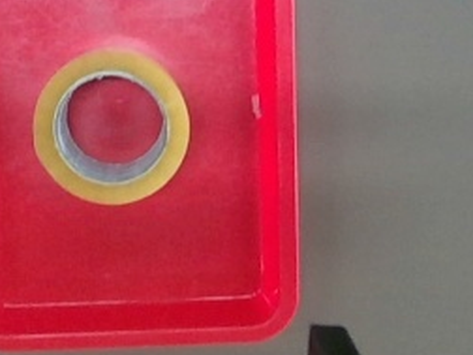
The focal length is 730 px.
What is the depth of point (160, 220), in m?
0.580
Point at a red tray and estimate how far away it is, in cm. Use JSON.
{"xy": [130, 8], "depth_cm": 56.1}
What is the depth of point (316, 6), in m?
0.560
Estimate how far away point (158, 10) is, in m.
0.561
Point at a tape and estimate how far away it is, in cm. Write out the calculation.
Pixel: (92, 179)
Edge pixels: (34, 126), (188, 126)
Apparent size = 188 − 34 = 154 px
Actual size ≈ 11.0 cm
Depth = focal length × actual size / apparent size = 730 × 11.0 / 154 = 52.1 cm
